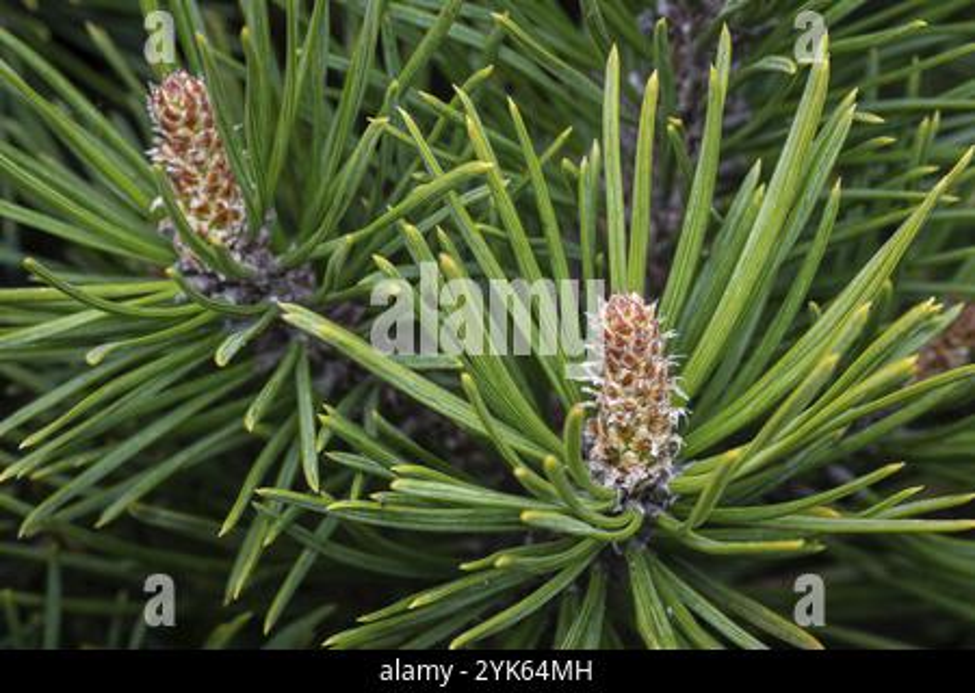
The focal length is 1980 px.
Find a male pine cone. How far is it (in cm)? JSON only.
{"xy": [633, 401], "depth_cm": 19.6}
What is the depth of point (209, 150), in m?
0.21
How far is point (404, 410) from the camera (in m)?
0.24
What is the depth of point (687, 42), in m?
0.24
